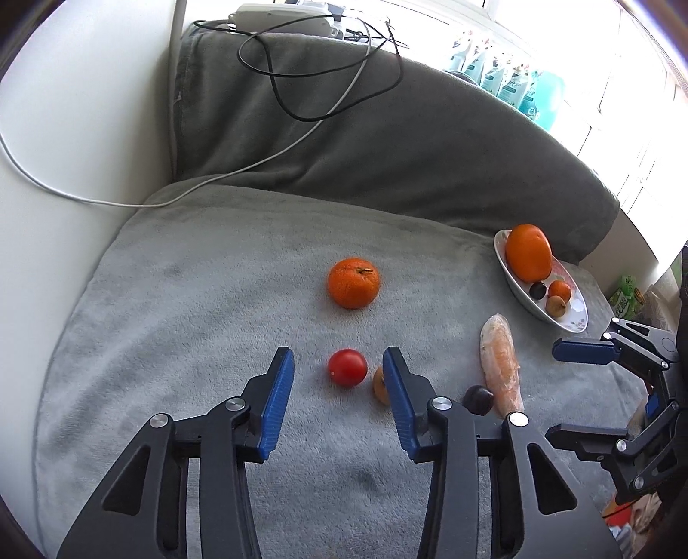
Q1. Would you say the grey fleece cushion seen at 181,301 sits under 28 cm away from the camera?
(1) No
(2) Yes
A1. 2

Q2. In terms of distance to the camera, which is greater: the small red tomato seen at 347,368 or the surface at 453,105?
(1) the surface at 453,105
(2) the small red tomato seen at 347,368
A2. 1

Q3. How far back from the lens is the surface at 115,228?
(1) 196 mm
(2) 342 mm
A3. 1

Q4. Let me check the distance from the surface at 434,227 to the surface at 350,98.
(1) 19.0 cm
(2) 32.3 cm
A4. 1

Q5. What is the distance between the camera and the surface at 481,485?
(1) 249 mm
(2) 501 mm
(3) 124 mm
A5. 3

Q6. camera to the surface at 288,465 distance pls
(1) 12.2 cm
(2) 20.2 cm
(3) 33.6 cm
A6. 1

